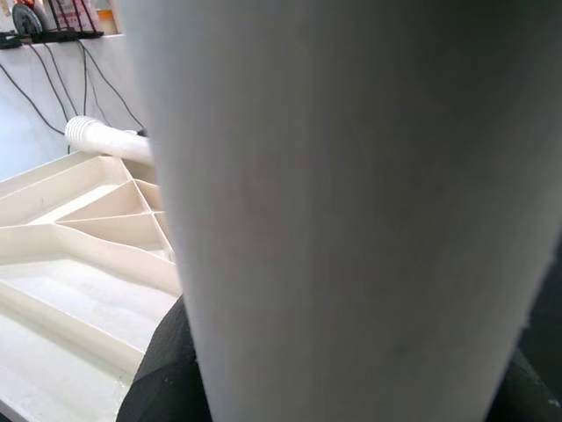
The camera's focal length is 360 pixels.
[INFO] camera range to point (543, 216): 48 mm
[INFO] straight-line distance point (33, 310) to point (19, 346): 28 mm
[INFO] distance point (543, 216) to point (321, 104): 34 mm
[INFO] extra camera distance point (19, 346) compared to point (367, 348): 187 mm
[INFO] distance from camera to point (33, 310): 260 mm
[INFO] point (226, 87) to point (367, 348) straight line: 42 mm
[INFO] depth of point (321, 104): 41 mm
